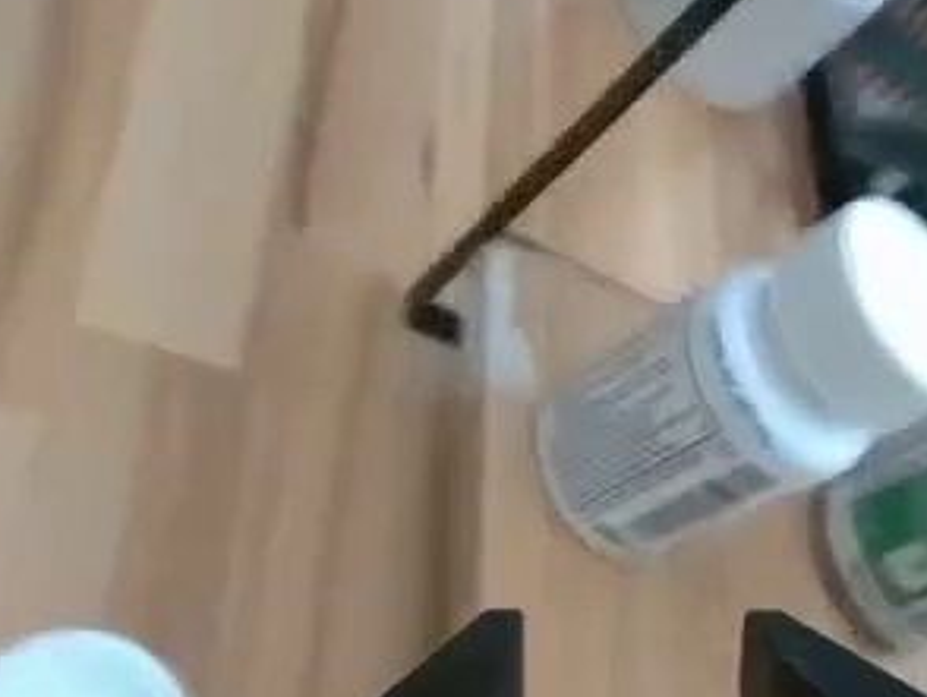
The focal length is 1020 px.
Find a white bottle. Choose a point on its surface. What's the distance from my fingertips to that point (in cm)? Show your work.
Where the fingertips would meet: pixel (647, 645), depth ≈ 10.9 cm
White bottle: pixel (830, 345), depth ≈ 18.8 cm
Ahead = object depth − fingertip depth = 18.8 − 10.9 = 7.9 cm
Right of the fingertips ≈ 4.2 cm
Down from the fingertips ≈ -4.2 cm
Total distance = √(ahead² + right² + down²) = √(7.9² + 4.2² + (-4.2)²) = 9.9 cm
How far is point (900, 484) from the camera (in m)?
0.279
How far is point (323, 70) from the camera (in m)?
0.317
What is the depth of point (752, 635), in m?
0.102
